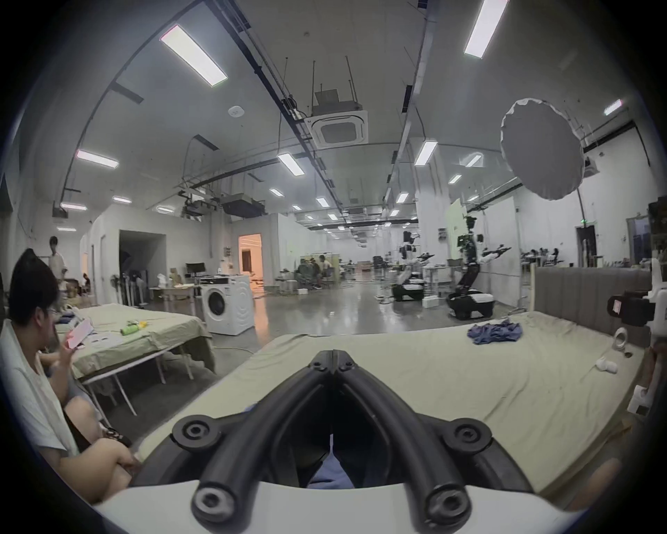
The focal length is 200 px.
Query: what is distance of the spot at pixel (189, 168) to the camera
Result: I'd say 591.4 centimeters.
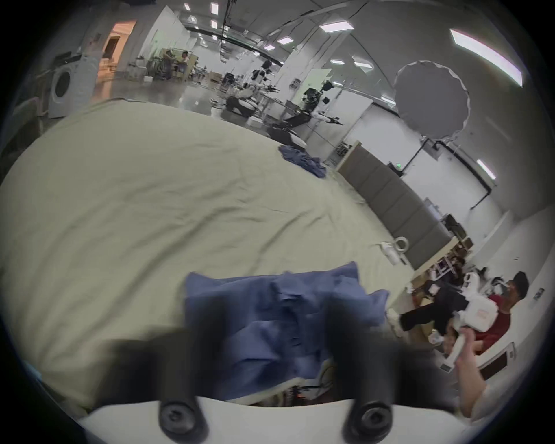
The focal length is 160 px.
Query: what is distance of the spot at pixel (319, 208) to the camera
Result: I'd say 60.7 centimeters.
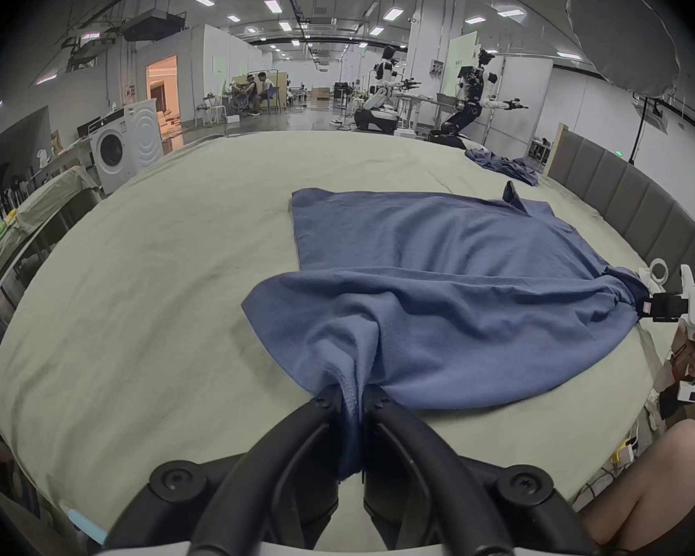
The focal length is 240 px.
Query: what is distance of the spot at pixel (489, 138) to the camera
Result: I'd say 276.8 centimeters.
